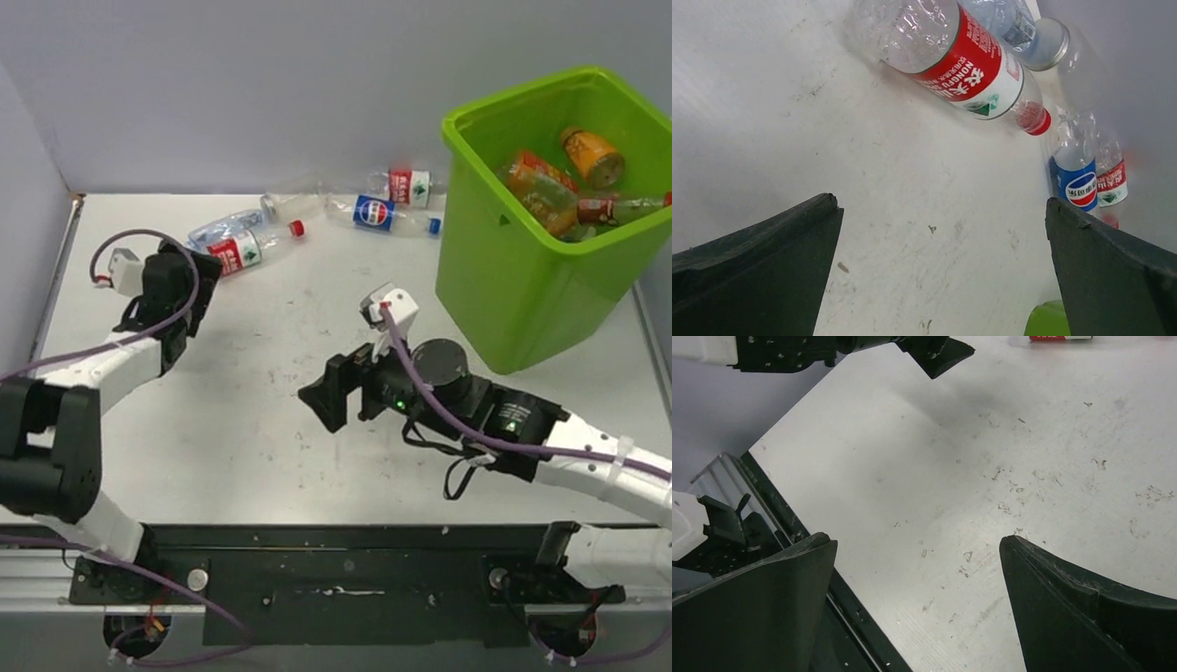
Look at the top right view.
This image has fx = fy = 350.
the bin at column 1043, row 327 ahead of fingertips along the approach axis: 4.9 centimetres.
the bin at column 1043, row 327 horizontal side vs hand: Right.
